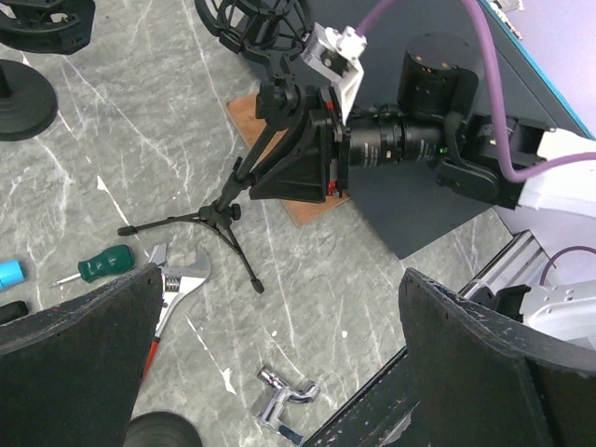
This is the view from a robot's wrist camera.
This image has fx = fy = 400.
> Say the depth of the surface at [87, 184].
Depth: 507 mm.
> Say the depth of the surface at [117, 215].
Roughly 510 mm from the viewpoint.
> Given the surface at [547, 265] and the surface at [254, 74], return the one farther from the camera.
The more distant is the surface at [547, 265].
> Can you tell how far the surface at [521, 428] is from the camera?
Approximately 68 mm.
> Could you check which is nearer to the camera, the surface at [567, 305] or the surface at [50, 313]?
It's the surface at [50, 313].
